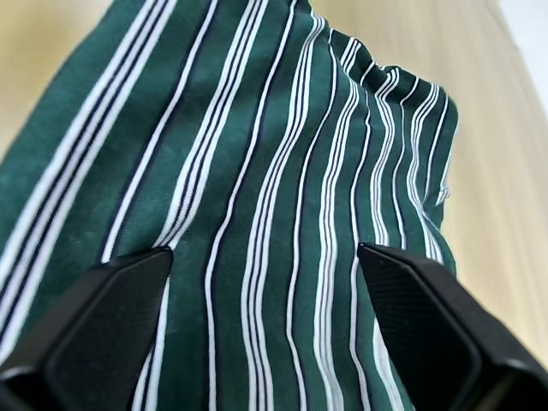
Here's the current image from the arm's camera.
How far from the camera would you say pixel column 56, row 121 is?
About 3.3 inches.
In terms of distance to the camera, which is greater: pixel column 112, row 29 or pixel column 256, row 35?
Pixel column 256, row 35.
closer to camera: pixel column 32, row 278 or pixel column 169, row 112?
Pixel column 32, row 278.
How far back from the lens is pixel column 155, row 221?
About 3.6 inches.
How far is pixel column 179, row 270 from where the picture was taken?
About 3.7 inches.
